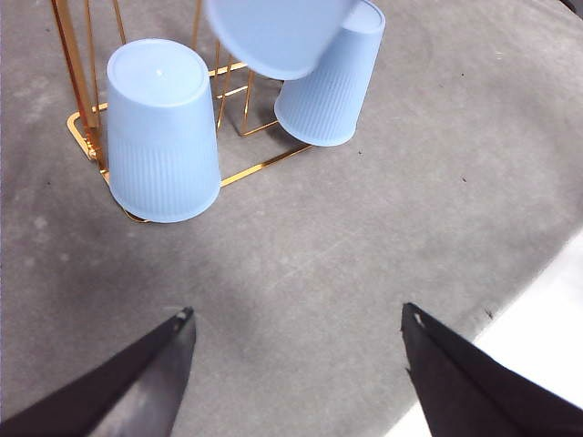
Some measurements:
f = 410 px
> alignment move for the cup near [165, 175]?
8.8 centimeters to the left / 0.3 centimeters up
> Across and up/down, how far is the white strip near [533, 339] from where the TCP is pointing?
22.5 centimeters to the right / 17.7 centimeters down
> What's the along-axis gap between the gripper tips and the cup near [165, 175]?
roughly 15.9 centimeters
